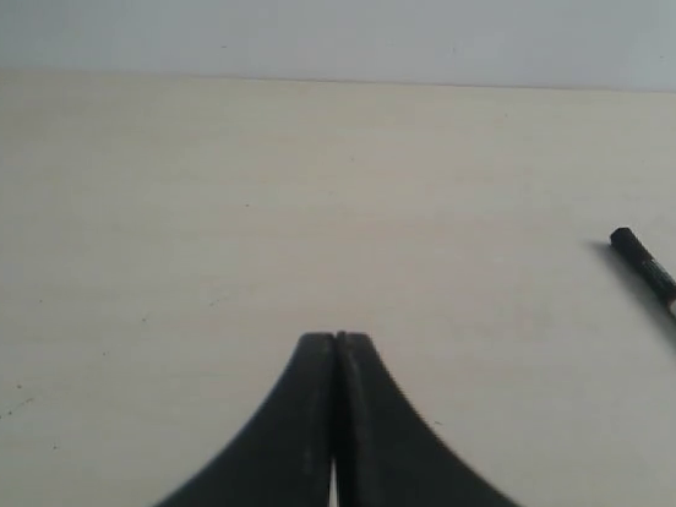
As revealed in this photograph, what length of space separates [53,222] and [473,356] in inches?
11.93

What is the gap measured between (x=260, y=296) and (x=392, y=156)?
8.63 inches

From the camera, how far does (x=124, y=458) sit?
0.294m

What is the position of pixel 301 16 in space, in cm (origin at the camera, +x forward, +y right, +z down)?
(62.5, -3.8, -25.1)

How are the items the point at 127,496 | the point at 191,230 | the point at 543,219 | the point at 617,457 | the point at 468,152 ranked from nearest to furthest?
1. the point at 127,496
2. the point at 617,457
3. the point at 191,230
4. the point at 543,219
5. the point at 468,152

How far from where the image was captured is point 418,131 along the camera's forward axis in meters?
0.588

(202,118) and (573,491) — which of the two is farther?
(202,118)

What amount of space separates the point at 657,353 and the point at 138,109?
482mm

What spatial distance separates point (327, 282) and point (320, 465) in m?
0.326

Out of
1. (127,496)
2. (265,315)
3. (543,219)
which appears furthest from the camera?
(543,219)

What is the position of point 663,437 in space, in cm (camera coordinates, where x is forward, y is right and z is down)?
(32.6, 17.0, 9.6)

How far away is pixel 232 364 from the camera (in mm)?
342

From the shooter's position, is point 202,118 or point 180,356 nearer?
point 180,356

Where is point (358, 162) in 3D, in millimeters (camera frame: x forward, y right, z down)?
(531, 18, -81)

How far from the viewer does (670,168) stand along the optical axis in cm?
56.2

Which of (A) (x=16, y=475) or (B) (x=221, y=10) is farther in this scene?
(B) (x=221, y=10)

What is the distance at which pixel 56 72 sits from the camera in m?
0.635

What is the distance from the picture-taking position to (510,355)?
14.28 inches

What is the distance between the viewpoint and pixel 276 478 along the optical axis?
2.81 inches

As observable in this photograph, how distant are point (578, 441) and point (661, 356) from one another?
0.308ft

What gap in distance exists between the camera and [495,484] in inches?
11.74

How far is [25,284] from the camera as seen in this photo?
381mm

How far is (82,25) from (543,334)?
1.764ft
